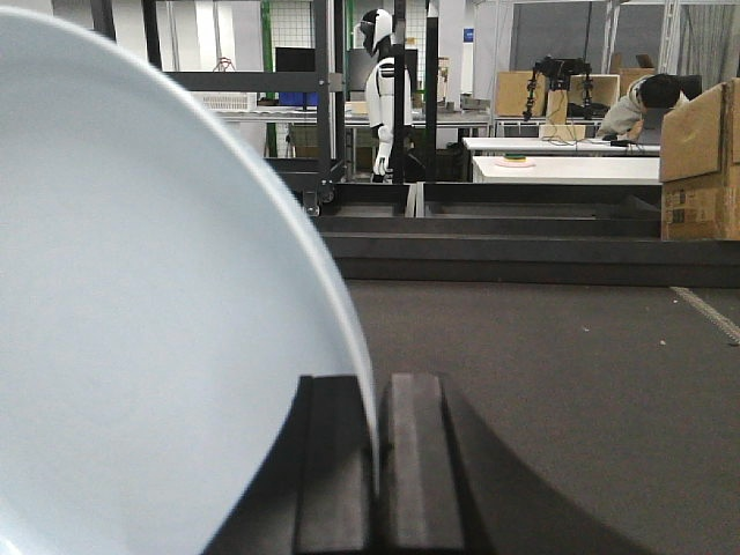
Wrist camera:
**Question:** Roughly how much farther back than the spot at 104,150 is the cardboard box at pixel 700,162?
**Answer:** 83.0 cm.

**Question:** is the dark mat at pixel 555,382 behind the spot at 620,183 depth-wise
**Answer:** No.

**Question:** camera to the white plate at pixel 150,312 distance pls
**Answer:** 14.1 cm.

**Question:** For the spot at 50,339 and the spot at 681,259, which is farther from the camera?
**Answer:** The spot at 681,259.

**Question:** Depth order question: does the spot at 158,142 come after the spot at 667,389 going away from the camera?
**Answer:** No.

